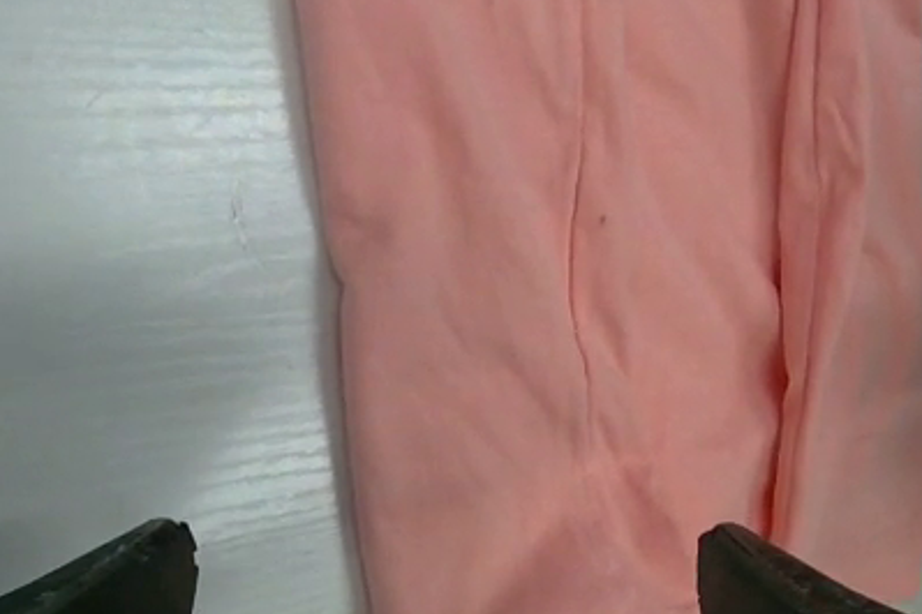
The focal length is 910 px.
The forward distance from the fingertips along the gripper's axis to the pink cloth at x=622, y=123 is 0.137 meters.
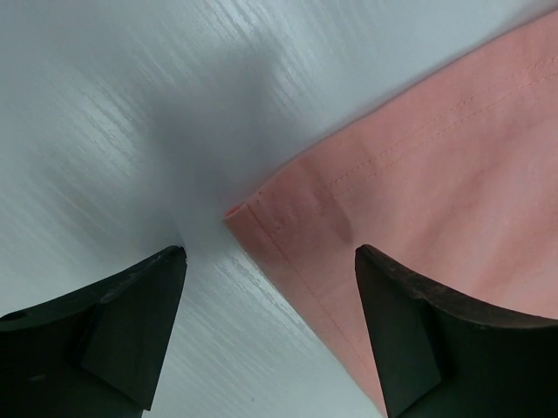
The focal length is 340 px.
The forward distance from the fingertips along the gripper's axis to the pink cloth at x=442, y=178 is 0.025 meters.
